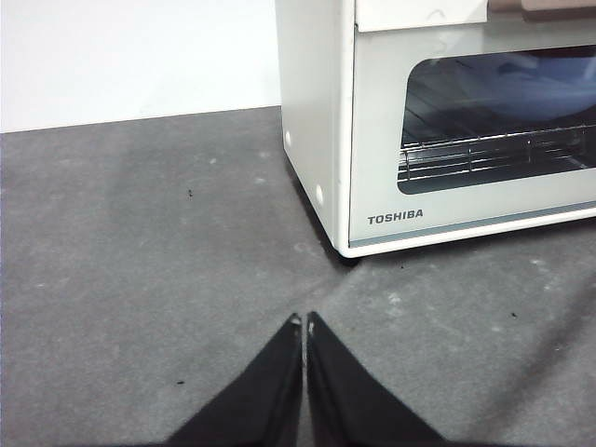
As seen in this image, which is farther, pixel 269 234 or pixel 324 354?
pixel 269 234

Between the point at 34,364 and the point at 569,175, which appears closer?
the point at 34,364

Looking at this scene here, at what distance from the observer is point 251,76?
67.5 cm

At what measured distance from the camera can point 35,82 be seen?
612 mm

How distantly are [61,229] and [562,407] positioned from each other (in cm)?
42.3

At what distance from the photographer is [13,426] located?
23.3 centimetres

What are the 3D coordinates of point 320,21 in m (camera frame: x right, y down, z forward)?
(0.010, -0.123, 0.258)

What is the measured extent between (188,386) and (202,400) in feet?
0.049

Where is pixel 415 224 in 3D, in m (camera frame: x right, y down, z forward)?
(0.082, 0.001, 0.313)

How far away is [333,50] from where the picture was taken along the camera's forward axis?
0.241 metres

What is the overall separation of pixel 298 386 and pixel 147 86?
25.56 inches

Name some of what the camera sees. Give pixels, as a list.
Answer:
- wire rack (494, 154)

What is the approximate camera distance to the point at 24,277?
13.60 inches

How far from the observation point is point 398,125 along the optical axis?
0.869ft

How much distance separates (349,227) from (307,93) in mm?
107

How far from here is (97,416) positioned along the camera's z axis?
0.237 m

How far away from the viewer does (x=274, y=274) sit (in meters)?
0.339
